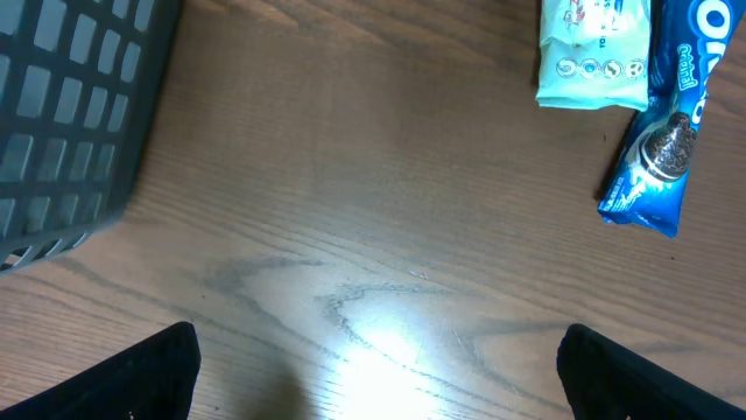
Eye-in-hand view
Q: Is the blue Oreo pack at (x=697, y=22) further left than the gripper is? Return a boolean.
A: False
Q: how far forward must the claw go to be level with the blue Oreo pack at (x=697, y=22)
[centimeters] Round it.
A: Still 20cm.
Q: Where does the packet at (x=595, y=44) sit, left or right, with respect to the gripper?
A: right
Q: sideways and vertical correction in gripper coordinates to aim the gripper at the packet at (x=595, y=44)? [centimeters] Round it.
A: You'd move 15cm right and 6cm up.
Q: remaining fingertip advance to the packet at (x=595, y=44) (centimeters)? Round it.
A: Still 21cm.
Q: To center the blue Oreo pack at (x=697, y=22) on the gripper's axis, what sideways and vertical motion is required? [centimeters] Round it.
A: It's 21cm right and 7cm up.
